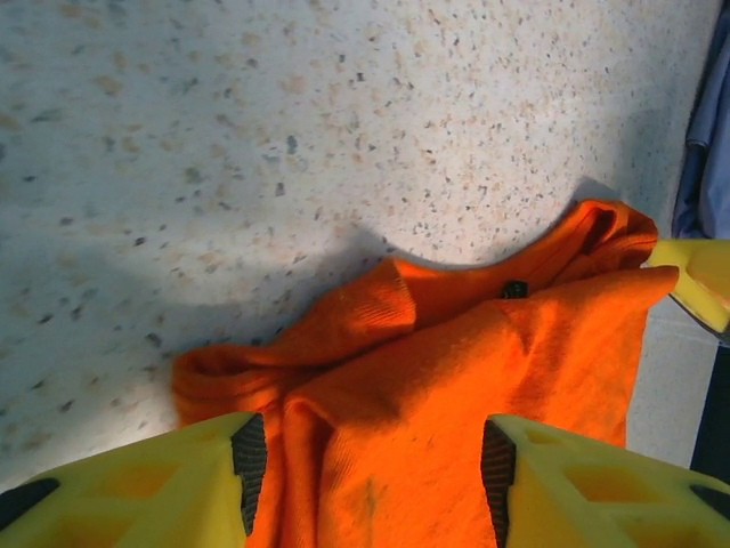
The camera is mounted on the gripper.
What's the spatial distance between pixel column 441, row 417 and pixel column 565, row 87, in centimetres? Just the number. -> 16
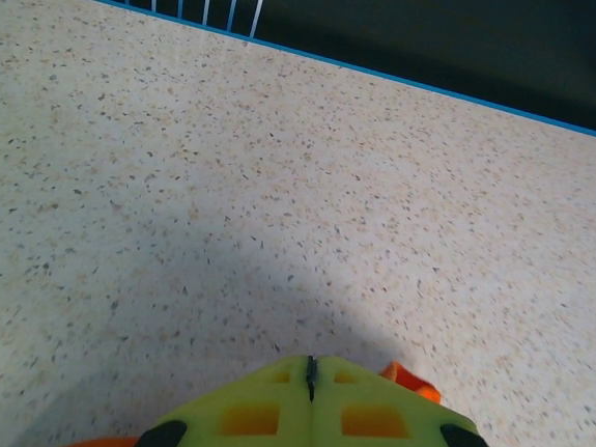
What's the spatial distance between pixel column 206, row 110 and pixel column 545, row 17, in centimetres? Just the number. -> 27
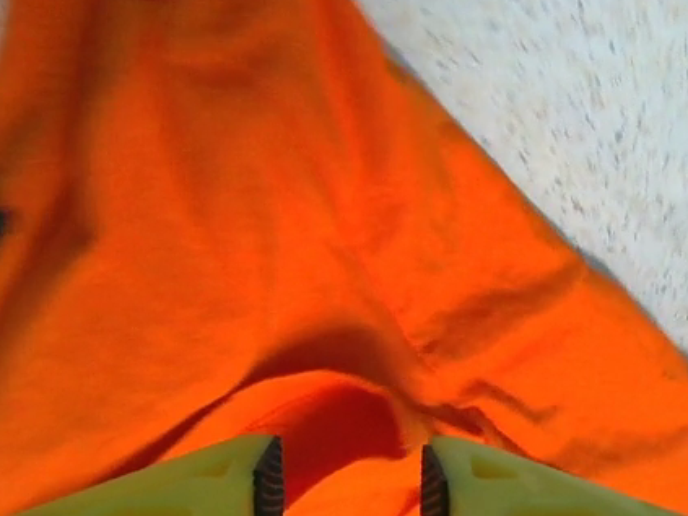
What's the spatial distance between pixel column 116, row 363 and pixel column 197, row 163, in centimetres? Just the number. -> 6
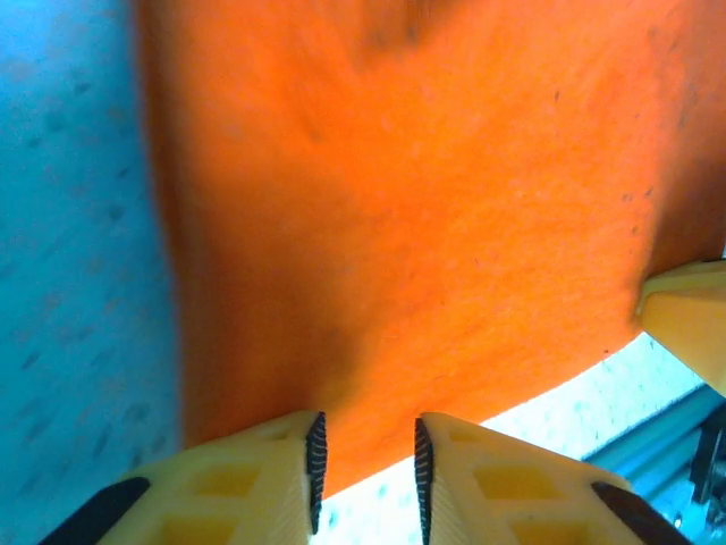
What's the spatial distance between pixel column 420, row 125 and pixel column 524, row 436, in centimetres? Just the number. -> 13
